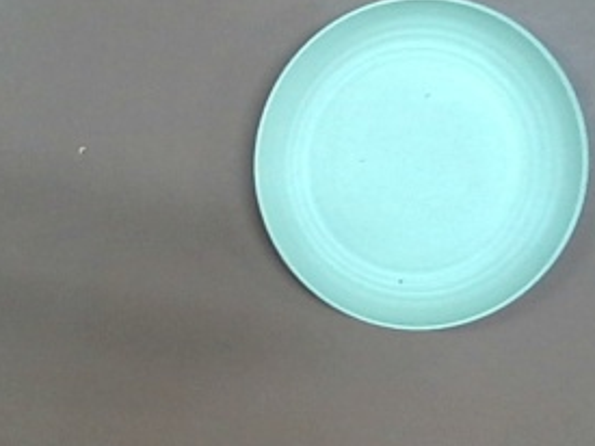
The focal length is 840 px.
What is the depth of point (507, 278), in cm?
58.6
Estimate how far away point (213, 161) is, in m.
0.59
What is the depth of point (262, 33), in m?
0.58
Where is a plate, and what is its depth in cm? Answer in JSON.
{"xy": [422, 141], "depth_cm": 58.1}
